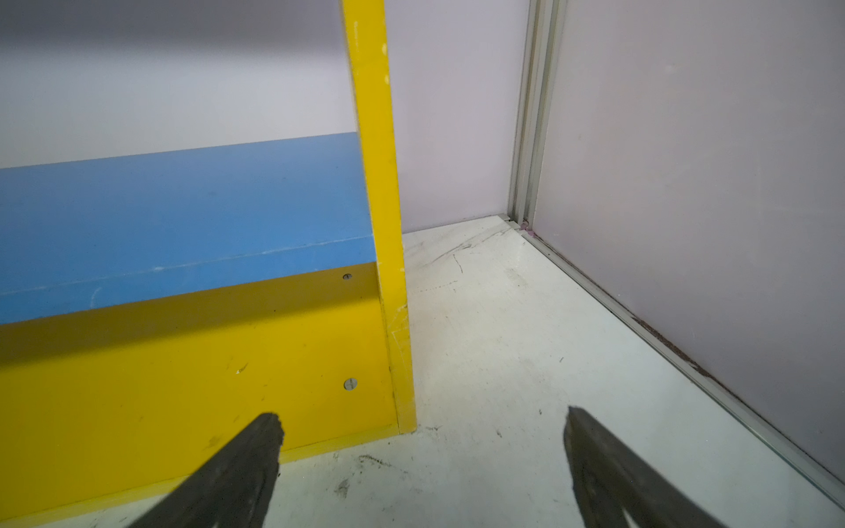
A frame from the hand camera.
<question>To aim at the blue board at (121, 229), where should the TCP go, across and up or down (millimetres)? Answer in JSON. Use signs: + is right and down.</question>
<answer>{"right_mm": -137, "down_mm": -35}</answer>
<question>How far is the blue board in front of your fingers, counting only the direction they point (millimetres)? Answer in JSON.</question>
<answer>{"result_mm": 69}</answer>
